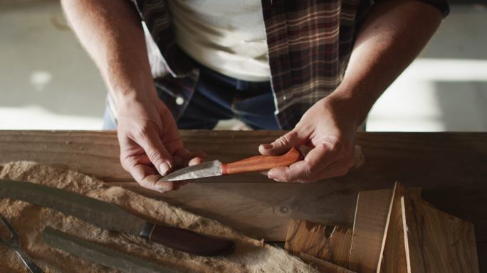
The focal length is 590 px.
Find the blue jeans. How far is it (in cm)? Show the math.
Position in the image: (224, 103)
Edges: (106, 111), (273, 100)
Span in the image = √((273 − 106)² + (111 − 100)²) = 167 px
Real span ≈ 30.4 cm
Depth = focal length × real span ÷ span in the image = 590 × 30.4 ÷ 167 = 107.4 cm
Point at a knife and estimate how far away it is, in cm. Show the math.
Position in the image: (233, 166)
Edges: (158, 181), (302, 156)
Span in the image = √((302 − 158)² + (181 − 156)²) = 146 px
Real span ≈ 19.7 cm
Depth = focal length × real span ÷ span in the image = 590 × 19.7 ÷ 146 = 79.6 cm
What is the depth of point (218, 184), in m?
0.871
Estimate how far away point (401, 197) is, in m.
0.834
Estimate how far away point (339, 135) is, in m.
0.807
